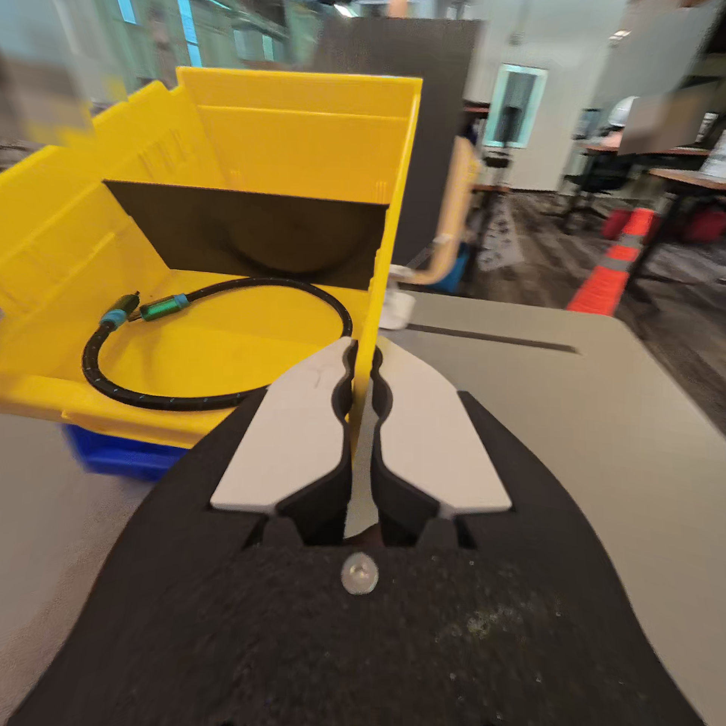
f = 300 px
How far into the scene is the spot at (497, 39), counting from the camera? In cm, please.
468.3

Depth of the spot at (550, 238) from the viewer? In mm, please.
3521

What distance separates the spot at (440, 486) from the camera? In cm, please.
6.7

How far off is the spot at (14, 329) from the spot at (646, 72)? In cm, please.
766.4

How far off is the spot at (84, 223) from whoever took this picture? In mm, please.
198

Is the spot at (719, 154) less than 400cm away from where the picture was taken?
Yes

